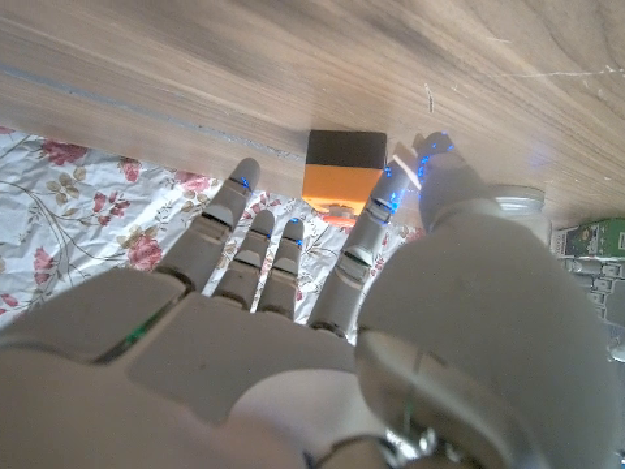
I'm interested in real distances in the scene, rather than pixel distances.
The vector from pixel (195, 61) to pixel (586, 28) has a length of 22.1 centimetres.
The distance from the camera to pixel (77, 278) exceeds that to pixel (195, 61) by 29.9 centimetres.
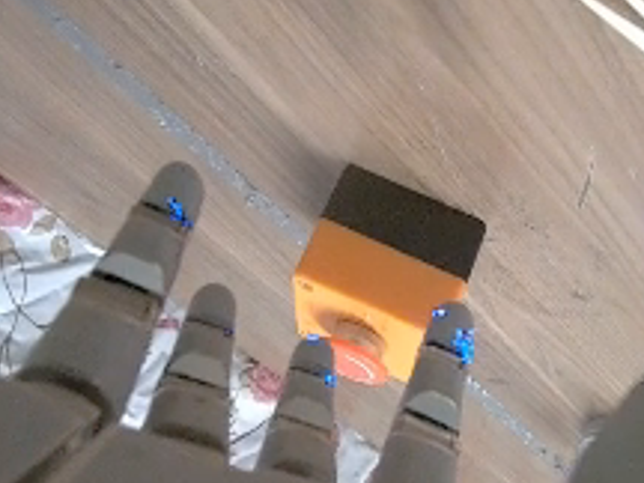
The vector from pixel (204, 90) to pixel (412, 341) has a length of 15.2 centimetres.
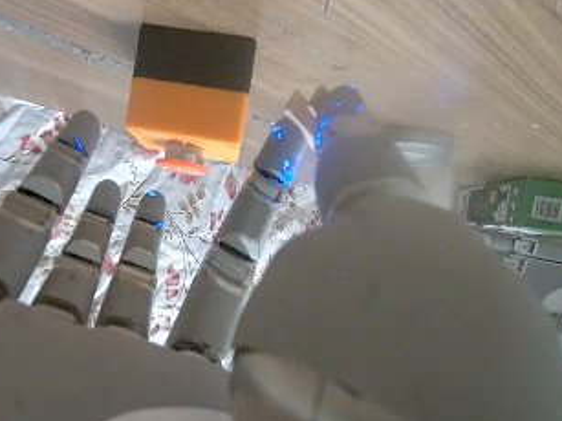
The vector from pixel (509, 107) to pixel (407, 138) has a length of 8.7 centimetres.
